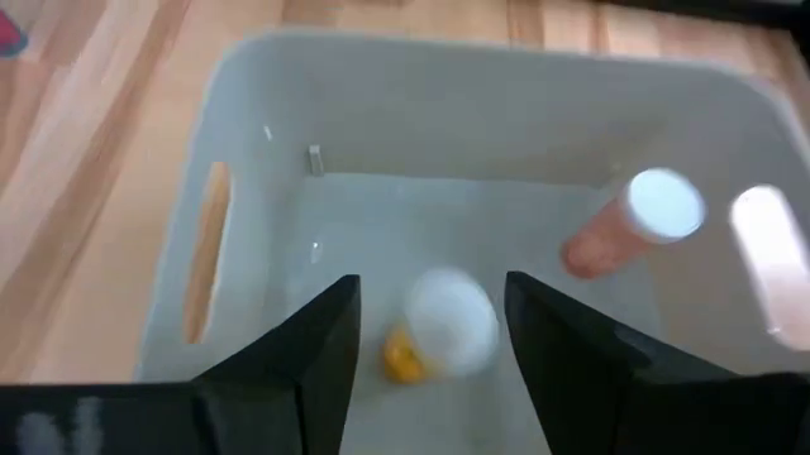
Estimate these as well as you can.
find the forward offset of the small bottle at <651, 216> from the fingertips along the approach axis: 1.4in
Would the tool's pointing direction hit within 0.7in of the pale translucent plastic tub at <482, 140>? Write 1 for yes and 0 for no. 0
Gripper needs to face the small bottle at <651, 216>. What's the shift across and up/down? Right by 2.9in, then up by 0.4in
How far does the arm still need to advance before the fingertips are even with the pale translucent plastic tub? 3.4in
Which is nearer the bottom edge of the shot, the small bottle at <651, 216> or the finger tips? The finger tips
